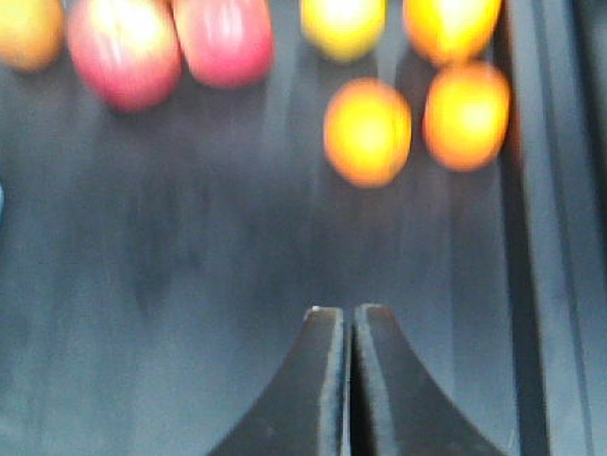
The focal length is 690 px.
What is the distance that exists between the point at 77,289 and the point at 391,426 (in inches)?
20.85

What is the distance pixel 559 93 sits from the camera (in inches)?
22.64

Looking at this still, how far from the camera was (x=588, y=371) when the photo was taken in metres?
0.462

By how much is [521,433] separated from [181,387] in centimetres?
25.0

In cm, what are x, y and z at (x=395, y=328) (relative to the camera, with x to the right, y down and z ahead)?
(1.5, 1.6, 11.3)

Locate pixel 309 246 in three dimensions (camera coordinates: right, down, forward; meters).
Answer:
(0.006, 0.016, 0.586)

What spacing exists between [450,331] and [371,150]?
15.8 centimetres

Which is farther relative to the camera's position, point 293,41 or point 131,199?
point 293,41

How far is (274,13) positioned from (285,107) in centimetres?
12.8

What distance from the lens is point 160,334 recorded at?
0.554 m

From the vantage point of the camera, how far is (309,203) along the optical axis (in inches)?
23.88

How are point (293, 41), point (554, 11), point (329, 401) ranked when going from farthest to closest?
point (293, 41) > point (554, 11) > point (329, 401)

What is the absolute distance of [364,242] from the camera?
23.06 inches

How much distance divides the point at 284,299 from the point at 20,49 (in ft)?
1.133

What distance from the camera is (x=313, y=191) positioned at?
0.613 m

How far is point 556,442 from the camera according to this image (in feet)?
1.462

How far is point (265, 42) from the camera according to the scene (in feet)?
2.053

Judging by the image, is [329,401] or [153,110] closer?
[329,401]

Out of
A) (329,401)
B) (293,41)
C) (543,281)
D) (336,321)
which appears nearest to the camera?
(329,401)

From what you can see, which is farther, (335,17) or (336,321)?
(335,17)

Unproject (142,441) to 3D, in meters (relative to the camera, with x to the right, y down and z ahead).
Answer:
(-0.113, 0.150, 0.514)

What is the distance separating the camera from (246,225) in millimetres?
598

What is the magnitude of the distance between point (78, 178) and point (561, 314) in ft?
1.377
